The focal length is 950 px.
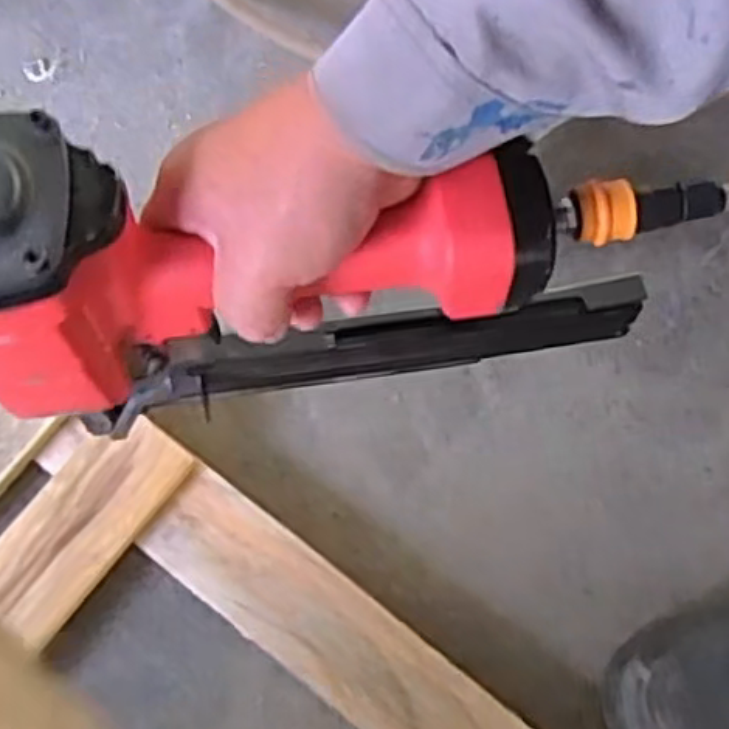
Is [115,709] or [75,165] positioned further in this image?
[115,709]

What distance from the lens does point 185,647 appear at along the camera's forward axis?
59.2 centimetres

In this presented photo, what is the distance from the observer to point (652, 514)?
0.608 metres

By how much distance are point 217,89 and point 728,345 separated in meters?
0.396

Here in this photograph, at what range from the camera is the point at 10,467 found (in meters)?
0.578

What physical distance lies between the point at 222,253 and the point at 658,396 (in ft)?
1.210

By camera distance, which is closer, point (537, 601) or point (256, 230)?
point (256, 230)

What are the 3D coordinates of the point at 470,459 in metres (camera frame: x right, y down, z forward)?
(0.068, 0.059, 0.616)

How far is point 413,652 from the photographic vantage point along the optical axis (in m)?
0.576

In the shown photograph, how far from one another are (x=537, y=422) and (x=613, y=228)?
24.0 cm

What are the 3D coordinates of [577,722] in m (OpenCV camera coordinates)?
(0.123, 0.205, 0.571)

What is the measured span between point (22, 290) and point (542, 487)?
1.245ft

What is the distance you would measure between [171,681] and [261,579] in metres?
0.085

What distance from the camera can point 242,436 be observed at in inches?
24.07

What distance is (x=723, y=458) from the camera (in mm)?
615

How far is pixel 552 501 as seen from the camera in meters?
0.609

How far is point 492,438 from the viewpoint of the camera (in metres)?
0.620

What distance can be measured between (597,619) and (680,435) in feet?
0.417

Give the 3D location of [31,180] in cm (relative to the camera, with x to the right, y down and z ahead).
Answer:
(-11.9, -6.6, 33.7)

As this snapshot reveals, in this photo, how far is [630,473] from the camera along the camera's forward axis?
0.613 m
